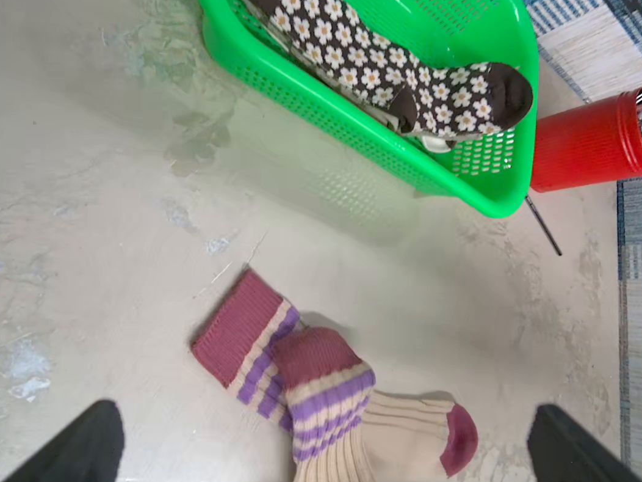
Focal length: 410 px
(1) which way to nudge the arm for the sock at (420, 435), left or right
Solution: Confirmed: right.
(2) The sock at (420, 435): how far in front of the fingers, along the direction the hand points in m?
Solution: Close to 0.198 metres.
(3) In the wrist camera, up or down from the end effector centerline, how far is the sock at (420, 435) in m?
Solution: Offset is 0.297 metres down.
